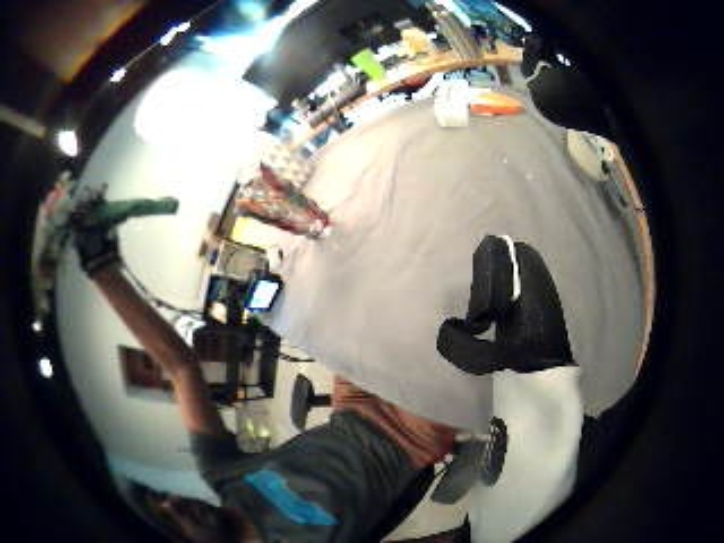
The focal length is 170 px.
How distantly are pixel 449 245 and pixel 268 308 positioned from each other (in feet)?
1.856

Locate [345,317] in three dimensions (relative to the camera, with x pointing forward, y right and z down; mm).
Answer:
(343, -10, 69)

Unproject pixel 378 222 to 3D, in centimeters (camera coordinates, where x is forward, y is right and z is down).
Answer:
(35.1, 6.1, -12.7)

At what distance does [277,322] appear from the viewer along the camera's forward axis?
1.676ft

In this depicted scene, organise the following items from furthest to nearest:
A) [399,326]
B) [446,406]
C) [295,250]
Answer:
[295,250] → [399,326] → [446,406]

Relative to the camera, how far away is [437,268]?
0.818 feet

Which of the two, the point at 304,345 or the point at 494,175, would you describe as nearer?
the point at 494,175

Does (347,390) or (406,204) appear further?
(347,390)

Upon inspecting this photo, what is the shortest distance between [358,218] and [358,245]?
74 mm

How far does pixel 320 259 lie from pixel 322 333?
192 millimetres

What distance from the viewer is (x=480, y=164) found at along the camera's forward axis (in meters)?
0.224

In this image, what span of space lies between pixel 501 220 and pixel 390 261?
195 millimetres

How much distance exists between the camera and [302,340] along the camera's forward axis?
0.411 meters

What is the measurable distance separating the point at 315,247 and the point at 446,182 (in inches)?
14.11

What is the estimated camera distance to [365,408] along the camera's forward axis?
0.389 metres

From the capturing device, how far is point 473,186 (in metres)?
0.231

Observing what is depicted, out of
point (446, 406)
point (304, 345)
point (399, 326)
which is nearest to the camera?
point (446, 406)

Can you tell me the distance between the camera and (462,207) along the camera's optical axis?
0.786ft

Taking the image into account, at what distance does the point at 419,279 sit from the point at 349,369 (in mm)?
203

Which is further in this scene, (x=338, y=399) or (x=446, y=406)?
(x=338, y=399)

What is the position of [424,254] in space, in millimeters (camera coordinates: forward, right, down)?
(270, 121, -47)

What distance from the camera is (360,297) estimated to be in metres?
0.332

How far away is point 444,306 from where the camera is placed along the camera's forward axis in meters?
0.229
